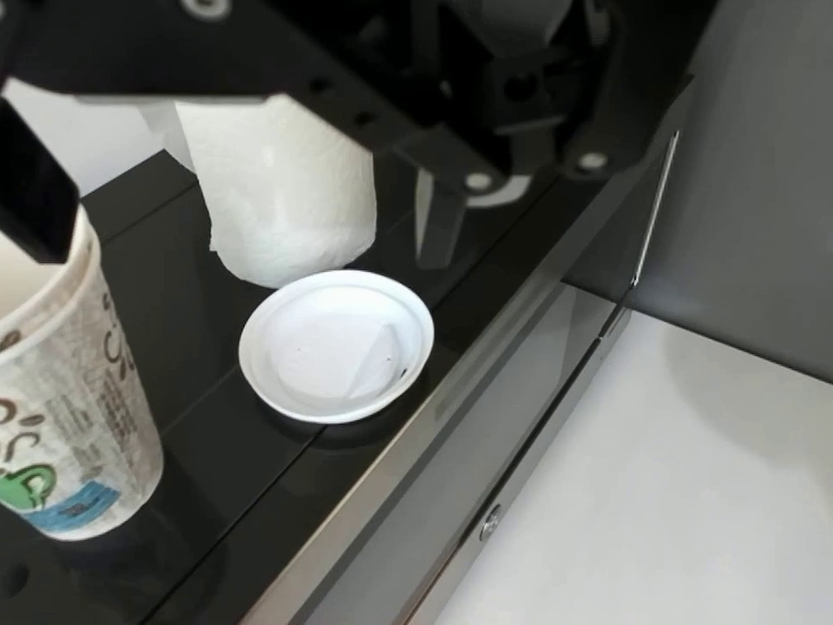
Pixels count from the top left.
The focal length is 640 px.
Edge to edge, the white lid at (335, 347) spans 0.09 m.
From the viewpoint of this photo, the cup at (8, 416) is 0.19 m away.
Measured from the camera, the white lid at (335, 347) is 0.32 m away.
